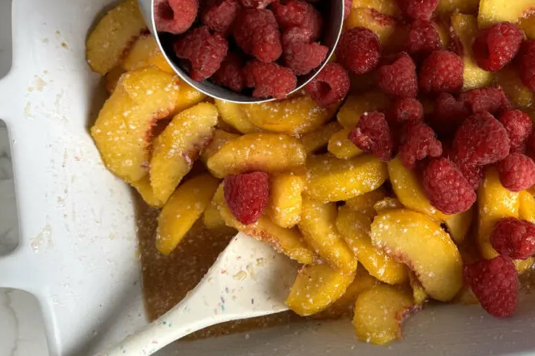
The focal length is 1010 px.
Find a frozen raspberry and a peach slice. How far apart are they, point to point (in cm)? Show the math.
Frozen raspberry: at (447, 187), depth ≈ 44.8 cm
Peach slice: at (132, 120), depth ≈ 48.0 cm
Difference in the image plane ≈ 15.0 cm
Depth difference = 48.0 − 44.8 = 3.2 cm
Total distance = √(difference in the image plane² + depth difference²) = √(15.0² + 3.2²) = 15.3 cm
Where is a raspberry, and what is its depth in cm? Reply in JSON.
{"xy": [493, 284], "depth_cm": 45.7}
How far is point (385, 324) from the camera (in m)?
0.47
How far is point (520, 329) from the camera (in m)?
0.47
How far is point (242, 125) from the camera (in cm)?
48.9
